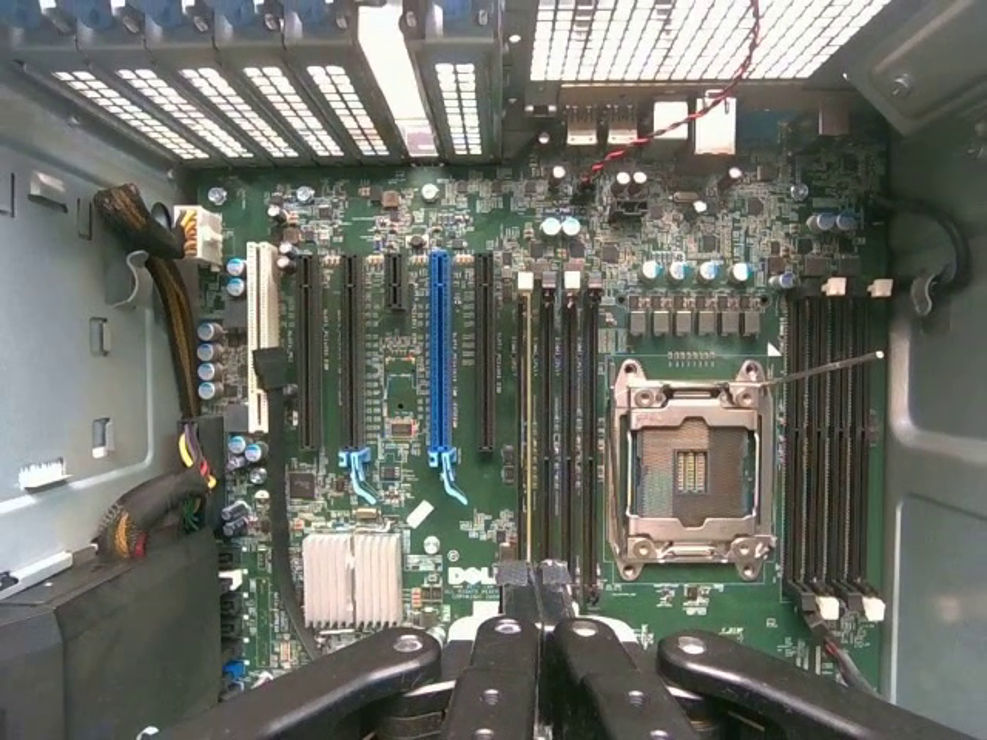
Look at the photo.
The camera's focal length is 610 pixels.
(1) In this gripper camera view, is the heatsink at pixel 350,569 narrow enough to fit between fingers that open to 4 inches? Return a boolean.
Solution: true
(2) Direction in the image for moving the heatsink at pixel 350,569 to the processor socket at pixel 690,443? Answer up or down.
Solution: up
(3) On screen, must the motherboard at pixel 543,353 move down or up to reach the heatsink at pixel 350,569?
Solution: down
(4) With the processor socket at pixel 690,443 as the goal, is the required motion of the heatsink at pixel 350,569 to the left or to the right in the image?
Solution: right
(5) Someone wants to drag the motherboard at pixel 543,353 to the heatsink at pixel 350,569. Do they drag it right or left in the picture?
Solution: left
